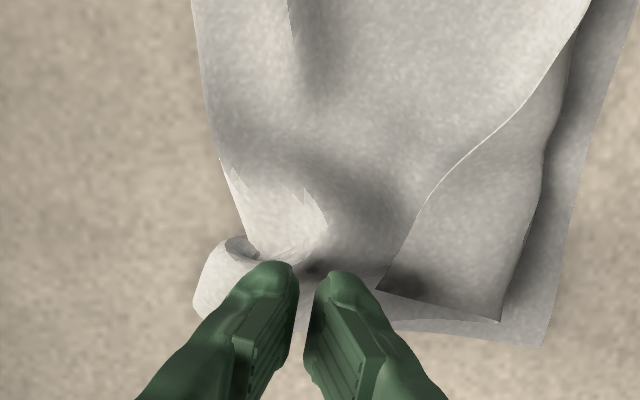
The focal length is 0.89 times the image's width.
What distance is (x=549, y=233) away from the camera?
209 millimetres

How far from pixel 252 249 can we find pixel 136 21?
0.272 feet

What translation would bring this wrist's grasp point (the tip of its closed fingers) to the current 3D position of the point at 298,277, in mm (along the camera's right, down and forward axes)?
(-1, -10, 7)

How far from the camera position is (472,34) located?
0.190 m

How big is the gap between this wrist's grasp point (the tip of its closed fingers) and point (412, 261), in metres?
0.042

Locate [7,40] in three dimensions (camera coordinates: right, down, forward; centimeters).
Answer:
(-10.1, -5.2, 18.5)

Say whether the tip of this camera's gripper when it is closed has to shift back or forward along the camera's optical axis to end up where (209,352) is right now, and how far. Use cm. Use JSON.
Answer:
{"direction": "back", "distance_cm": 4.6}

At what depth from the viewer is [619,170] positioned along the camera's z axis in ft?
0.672

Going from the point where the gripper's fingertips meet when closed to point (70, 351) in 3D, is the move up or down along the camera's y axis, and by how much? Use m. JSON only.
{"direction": "down", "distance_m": 0.022}

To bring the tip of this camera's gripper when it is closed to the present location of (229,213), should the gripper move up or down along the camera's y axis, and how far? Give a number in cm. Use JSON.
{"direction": "up", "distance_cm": 2.9}

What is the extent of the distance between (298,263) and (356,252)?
19 mm

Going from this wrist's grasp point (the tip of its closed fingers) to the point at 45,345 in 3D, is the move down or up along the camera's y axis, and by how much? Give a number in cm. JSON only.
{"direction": "down", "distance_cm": 2.0}

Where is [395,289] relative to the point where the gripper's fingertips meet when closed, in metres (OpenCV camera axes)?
(0.031, -0.005, 0.017)

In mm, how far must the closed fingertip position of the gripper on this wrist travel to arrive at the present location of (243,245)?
33

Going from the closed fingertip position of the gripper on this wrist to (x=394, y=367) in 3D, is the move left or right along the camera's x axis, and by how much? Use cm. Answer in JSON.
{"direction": "right", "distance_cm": 2.3}

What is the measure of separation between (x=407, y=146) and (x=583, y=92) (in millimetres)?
63

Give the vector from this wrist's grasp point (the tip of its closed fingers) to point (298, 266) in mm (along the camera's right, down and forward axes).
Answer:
(-1, -14, 5)

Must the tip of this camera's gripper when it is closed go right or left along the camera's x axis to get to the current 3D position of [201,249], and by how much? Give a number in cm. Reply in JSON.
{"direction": "left", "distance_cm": 3.7}

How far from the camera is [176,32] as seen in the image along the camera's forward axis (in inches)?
7.36

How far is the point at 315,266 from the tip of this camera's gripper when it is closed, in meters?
0.015
